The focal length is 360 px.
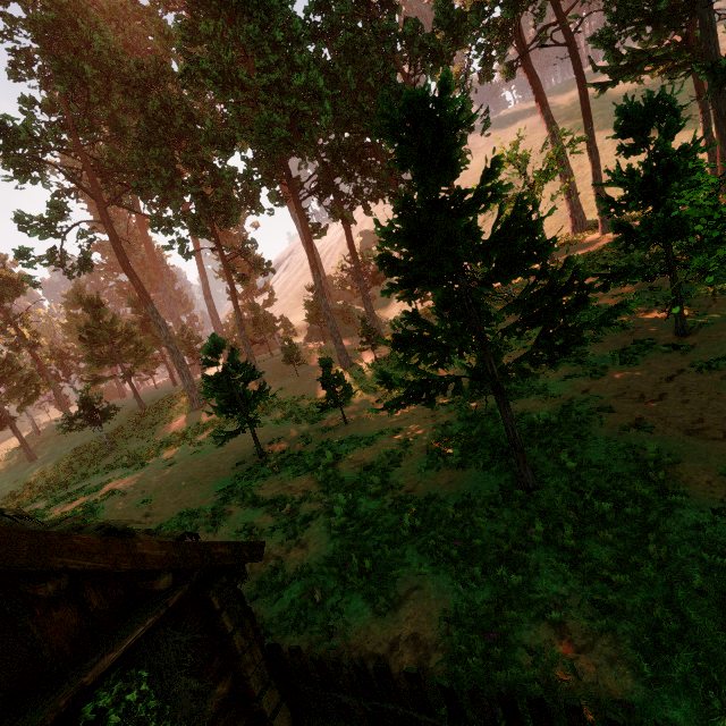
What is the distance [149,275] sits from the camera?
58.4 metres

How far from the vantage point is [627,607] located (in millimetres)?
5547

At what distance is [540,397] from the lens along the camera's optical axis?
42.3 feet

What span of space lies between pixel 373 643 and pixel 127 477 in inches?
776

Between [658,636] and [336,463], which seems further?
[336,463]

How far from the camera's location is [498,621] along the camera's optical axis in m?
6.20

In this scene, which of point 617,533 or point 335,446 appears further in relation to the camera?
point 335,446

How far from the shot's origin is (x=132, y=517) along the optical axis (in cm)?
1496

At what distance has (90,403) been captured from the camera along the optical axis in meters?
27.0

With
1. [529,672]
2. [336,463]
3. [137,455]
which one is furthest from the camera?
[137,455]

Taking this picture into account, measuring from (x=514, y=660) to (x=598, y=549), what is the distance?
241 cm

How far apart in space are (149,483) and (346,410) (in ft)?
34.8

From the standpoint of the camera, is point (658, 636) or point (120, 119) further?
point (120, 119)

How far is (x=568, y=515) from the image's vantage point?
24.0ft

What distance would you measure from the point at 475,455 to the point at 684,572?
17.3 ft

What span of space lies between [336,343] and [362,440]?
46.7 feet

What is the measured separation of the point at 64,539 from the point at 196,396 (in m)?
28.7

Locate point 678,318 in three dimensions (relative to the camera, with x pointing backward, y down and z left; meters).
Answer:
(-13.86, -1.71, -12.06)

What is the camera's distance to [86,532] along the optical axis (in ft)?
13.4

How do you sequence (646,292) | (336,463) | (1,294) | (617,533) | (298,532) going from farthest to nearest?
(1,294), (646,292), (336,463), (298,532), (617,533)

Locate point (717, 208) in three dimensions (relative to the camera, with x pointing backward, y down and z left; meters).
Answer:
(-12.09, -5.16, -11.80)

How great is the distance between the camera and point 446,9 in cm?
2352

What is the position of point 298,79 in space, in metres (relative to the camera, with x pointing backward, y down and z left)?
(-21.70, -16.92, 3.83)
